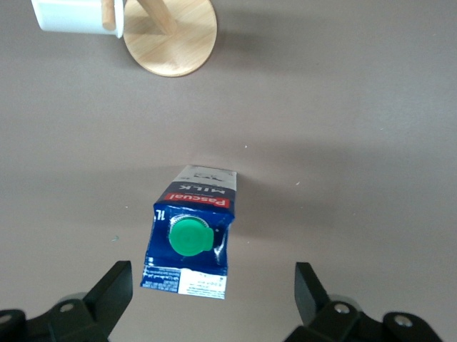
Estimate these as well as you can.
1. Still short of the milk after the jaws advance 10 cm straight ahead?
no
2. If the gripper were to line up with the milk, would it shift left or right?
left
